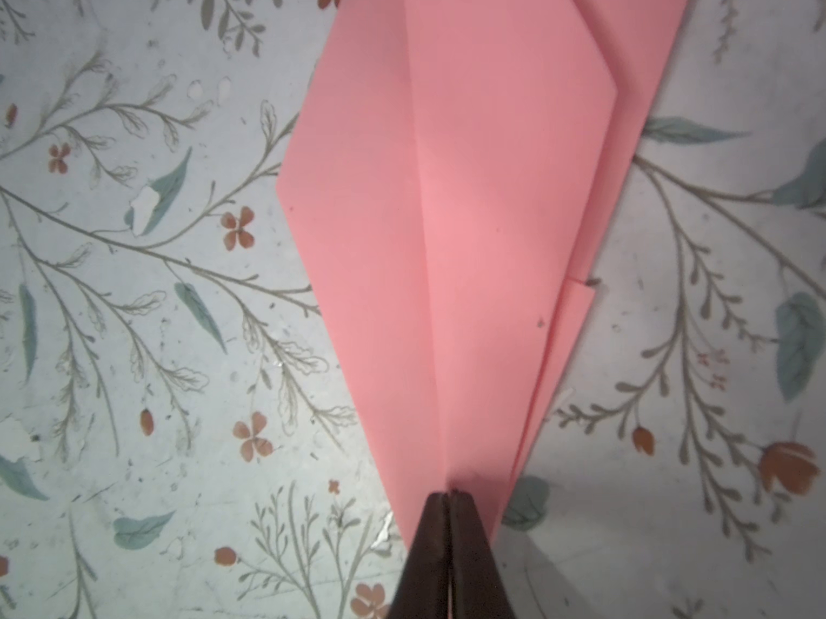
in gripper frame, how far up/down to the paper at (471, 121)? Go 3.4 in up.
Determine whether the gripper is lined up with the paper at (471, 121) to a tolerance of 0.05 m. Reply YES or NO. NO
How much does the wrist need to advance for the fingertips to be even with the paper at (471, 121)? Something like 1.9 in.
